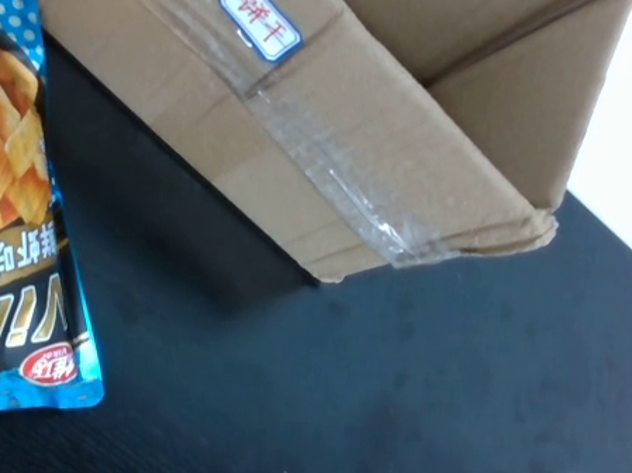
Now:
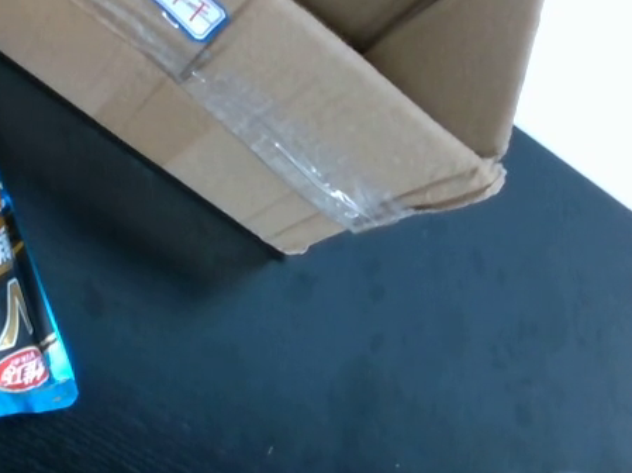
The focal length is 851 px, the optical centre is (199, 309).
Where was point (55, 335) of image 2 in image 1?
[88, 334]
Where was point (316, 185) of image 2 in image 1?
[364, 215]
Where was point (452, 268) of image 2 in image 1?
[482, 315]
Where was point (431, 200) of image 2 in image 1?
[478, 244]
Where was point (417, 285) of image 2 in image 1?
[446, 328]
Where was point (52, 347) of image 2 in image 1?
[84, 345]
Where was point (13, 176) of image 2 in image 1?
[66, 173]
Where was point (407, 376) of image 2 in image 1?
[427, 418]
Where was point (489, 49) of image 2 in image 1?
[551, 103]
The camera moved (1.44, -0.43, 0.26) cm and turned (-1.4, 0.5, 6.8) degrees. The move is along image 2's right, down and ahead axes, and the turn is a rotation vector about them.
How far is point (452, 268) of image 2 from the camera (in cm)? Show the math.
Same point in image 1: (482, 315)
Lens distortion: small
Corrected for the turn = (482, 315) rotated by (1.4, -0.5, -6.8) degrees = (471, 261)
Disparity in x = 471 − 452 = 19 px
Pixels from centre = 471 − 199 = 272 px
Depth = (focal length × move right − pixels from centre × move ahead) ÷ disparity = (851 × 1.44 − 272 × 0.26) ÷ 19 = (1225.44 − 70.72) ÷ 19 = 1154.72 ÷ 19 = 60.8 cm
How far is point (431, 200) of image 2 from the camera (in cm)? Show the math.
Same point in image 1: (478, 244)
Lens distortion: small
Corrected for the turn = (478, 244) rotated by (1.4, -0.5, -6.8) degrees = (460, 191)
Disparity in x = 460 − 431 = 29 px
Pixels from centre = 460 − 199 = 261 px
Depth = (focal length × move right − pixels from centre × move ahead) ÷ disparity = (851 × 1.44 − 261 × 0.26) ÷ 29 = (1225.44 − 67.86) ÷ 29 = 1157.58 ÷ 29 = 39.9 cm
